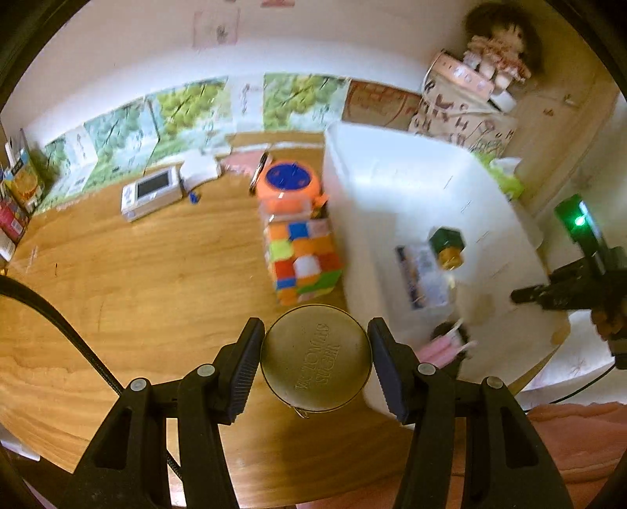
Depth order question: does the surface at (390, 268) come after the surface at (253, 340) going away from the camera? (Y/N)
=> Y
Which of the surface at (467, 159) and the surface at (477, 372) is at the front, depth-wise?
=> Closer: the surface at (477, 372)
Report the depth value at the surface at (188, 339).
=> Maybe 19.7 centimeters.
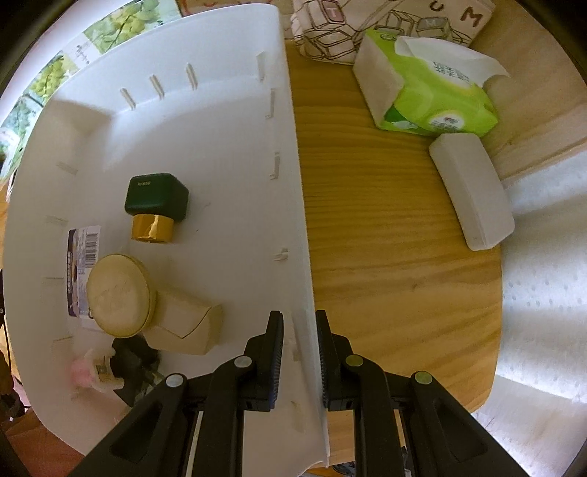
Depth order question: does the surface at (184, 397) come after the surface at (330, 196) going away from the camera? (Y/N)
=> N
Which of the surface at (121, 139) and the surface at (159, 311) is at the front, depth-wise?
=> Closer: the surface at (159, 311)
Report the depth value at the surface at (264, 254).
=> Maybe 13.4 centimeters.
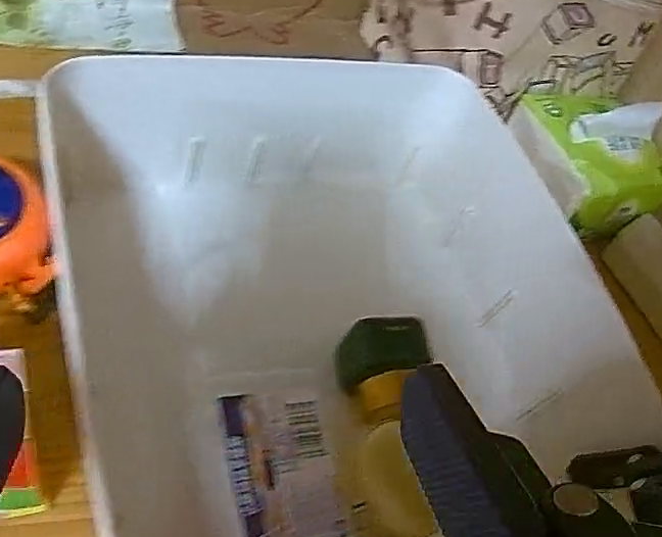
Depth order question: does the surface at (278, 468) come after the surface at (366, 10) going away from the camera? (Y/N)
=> N
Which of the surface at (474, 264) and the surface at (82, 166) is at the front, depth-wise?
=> Closer: the surface at (82, 166)
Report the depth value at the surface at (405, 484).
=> Maybe 23.9 centimeters.
